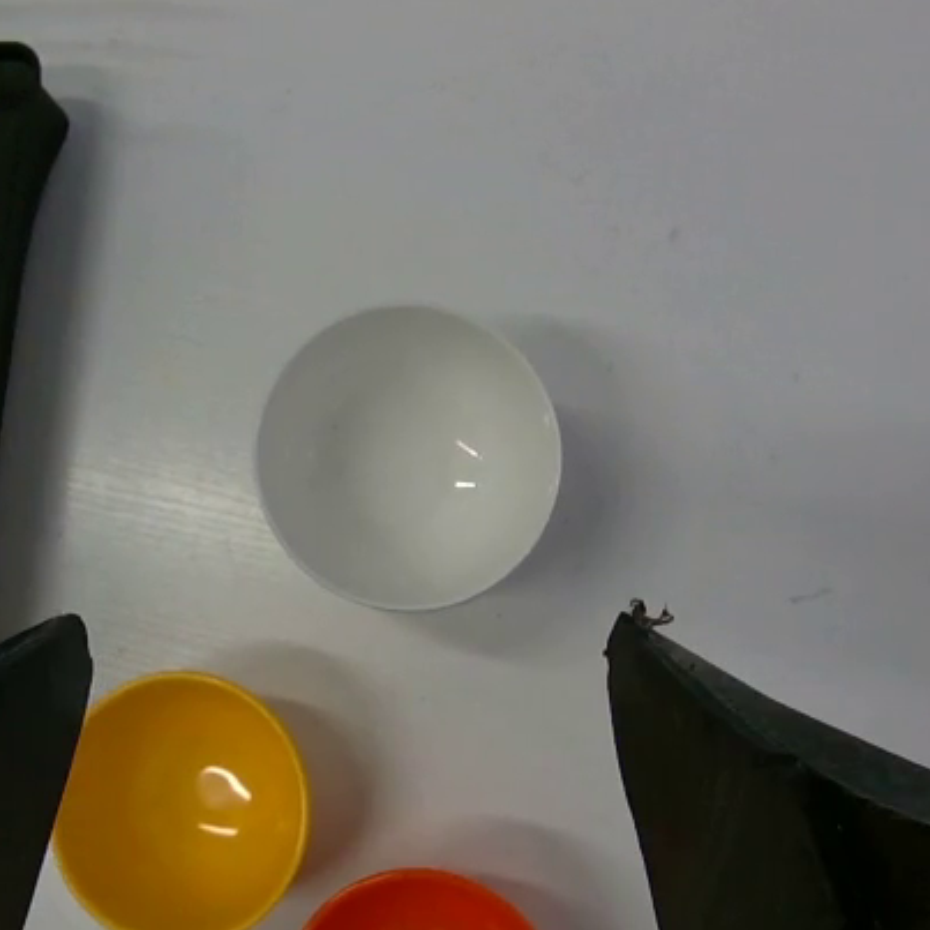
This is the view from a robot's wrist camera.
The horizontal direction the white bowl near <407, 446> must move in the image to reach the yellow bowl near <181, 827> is left.
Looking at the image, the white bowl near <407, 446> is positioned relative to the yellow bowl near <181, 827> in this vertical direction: up.
